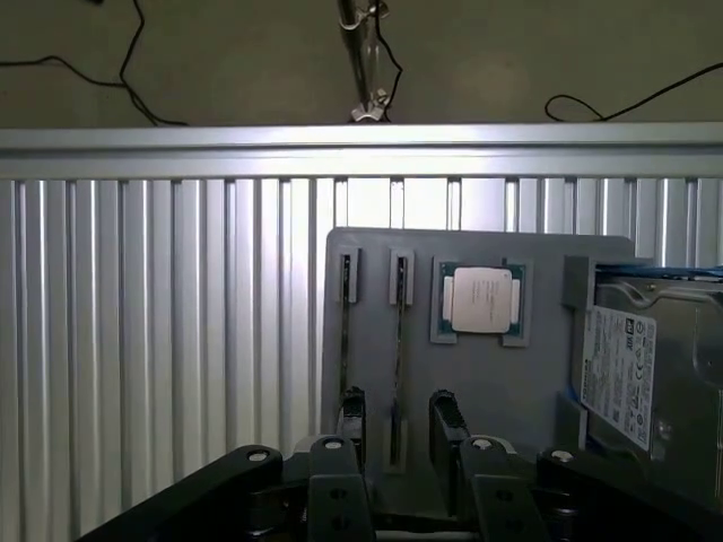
(1) what is distance of the square silver processor chip at (x=482, y=288) to the camera
a) 5 inches
b) 7 inches
c) 11 inches
Solution: c) 11 inches
(2) Is the square silver processor chip at (x=482, y=288) more than 2 inches in width?
a) Yes
b) No
Solution: b) No
(3) What's the range from the camera to the hard drive at (x=649, y=384)?
a) 15 inches
b) 8 inches
c) 4 inches
d) 28 inches
Solution: b) 8 inches
